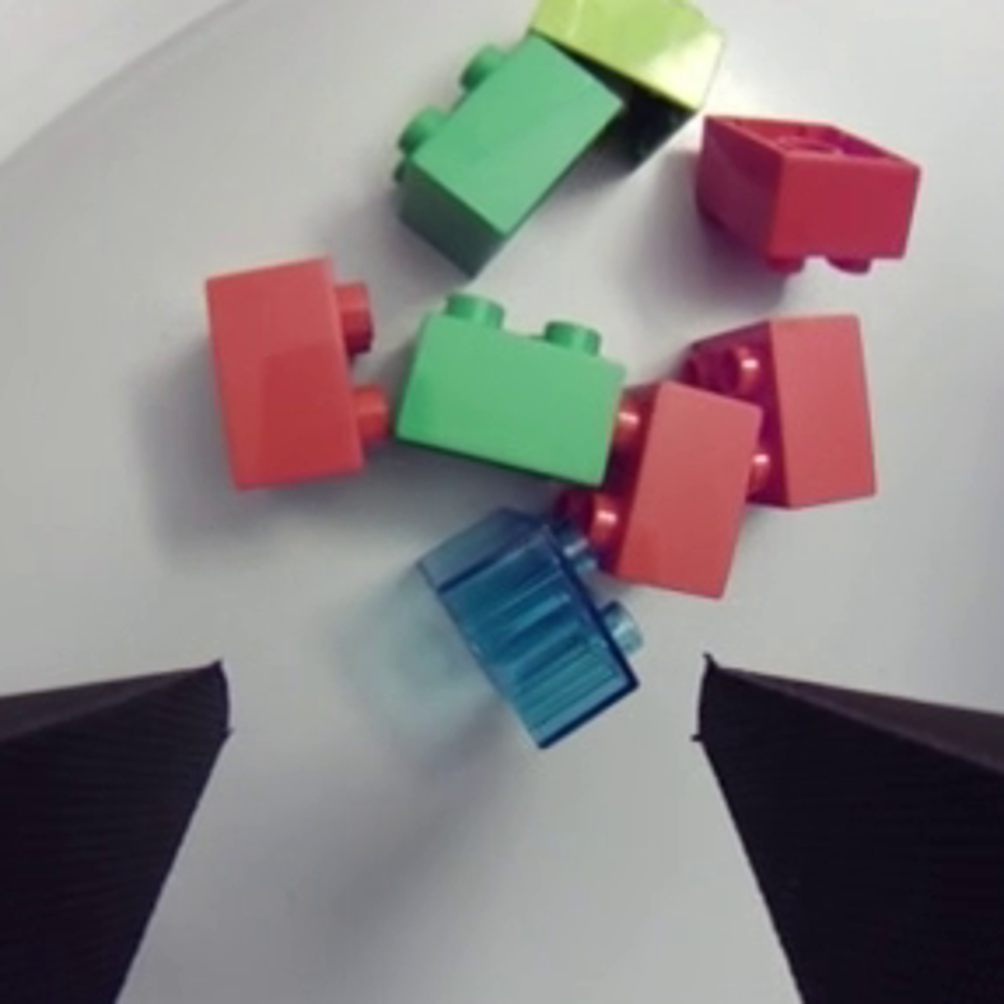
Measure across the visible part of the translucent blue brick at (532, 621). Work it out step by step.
Physical size ≈ 2.0 cm
Opposite edges: (476, 657), (585, 588)
Size in the image = √((585 − 476)² + (657 − 588)²) = 129 px
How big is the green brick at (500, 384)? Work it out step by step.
Physical size ≈ 3.1 cm
Opposite edges: (412, 362), (613, 412)
Size in the image = √((613 − 412)² + (412 − 362)²) = 207 px
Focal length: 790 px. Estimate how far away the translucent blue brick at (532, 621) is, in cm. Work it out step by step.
Depth = focal length × physical size ÷ size in the image = 790 × 2.0 ÷ 129 = 12.2 cm
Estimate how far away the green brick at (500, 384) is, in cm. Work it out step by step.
Depth = focal length × physical size ÷ size in the image = 790 × 3.1 ÷ 207 = 11.8 cm
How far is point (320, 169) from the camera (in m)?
0.14
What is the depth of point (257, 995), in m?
0.15
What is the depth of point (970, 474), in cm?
16.2
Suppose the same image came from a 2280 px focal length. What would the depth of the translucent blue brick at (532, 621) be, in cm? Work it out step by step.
Depth = focal length × physical size ÷ size in the image = 2280 × 2.0 ÷ 129 = 35.3 cm
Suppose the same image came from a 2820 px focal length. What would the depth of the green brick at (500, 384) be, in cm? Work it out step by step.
Depth = focal length × physical size ÷ size in the image = 2820 × 3.1 ÷ 207 = 42.2 cm
